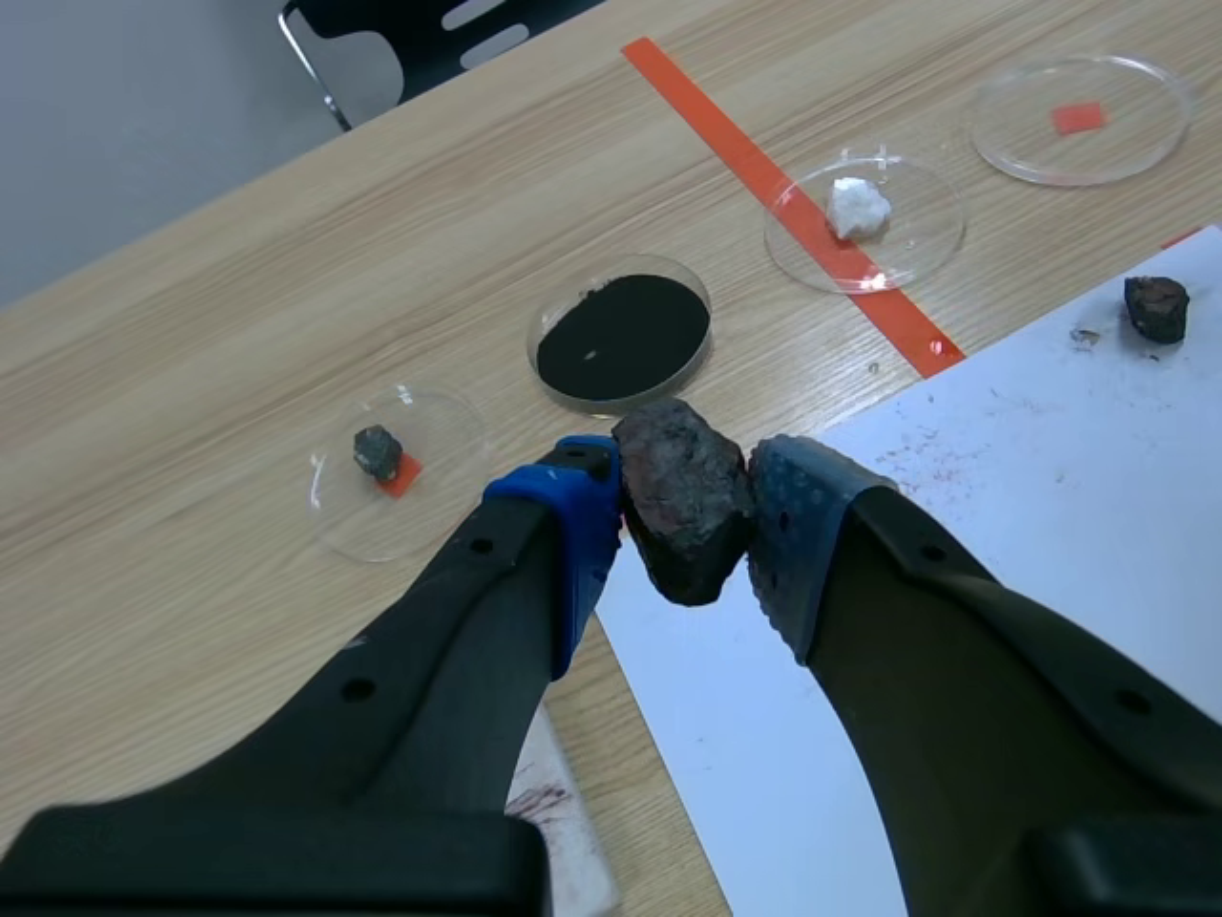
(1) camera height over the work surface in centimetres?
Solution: 26.8 centimeters
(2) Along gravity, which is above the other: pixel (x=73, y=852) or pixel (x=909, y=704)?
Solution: Pixel (x=73, y=852)
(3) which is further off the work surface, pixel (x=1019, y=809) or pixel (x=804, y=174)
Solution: Pixel (x=1019, y=809)
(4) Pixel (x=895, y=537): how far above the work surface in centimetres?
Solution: 17.2 centimeters
